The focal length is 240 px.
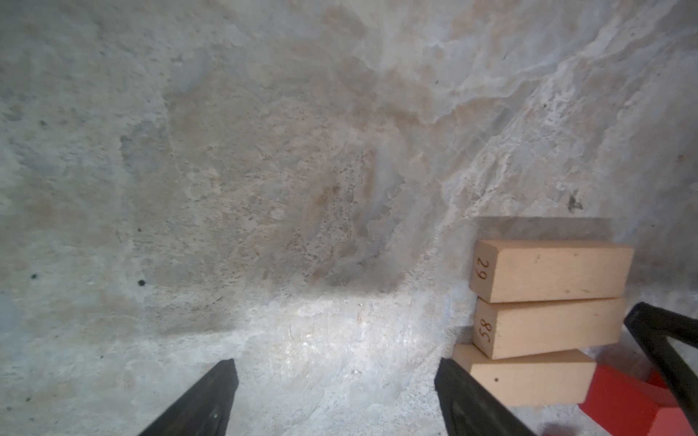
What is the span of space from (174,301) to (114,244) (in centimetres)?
3.1

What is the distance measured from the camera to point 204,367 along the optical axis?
4.46 inches

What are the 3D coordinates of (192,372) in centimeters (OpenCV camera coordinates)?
(-6.6, 6.0, 11.3)

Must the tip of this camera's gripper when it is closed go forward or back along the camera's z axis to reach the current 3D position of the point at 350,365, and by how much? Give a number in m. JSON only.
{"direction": "forward", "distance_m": 0.030}

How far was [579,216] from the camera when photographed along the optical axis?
127 millimetres

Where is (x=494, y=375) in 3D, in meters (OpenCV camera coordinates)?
(0.079, 0.067, 0.122)

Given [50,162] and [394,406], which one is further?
[394,406]

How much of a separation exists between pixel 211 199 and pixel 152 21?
0.196 feet

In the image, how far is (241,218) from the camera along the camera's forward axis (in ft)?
0.336

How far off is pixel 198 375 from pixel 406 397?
107 millimetres

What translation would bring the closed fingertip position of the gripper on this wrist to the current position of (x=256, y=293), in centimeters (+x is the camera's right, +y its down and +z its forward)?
(-3.5, -2.5, 1.6)

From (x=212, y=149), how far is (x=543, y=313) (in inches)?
6.53

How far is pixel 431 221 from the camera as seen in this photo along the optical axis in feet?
0.378

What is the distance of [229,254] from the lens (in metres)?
0.105

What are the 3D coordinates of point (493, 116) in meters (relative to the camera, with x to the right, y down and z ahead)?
(0.070, -0.049, 0.109)

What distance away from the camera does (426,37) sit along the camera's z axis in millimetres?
99

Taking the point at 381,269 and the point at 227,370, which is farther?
the point at 381,269

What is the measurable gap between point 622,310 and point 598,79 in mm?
108

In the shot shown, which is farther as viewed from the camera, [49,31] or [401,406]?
[401,406]

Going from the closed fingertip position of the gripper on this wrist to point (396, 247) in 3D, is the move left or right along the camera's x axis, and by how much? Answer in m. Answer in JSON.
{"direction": "right", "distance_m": 0.029}

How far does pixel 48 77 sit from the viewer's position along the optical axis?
3.31 inches

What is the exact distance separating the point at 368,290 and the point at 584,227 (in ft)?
0.392

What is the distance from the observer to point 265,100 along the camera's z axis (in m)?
0.095

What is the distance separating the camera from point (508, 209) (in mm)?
120

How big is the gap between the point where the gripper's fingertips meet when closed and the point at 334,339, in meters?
0.026
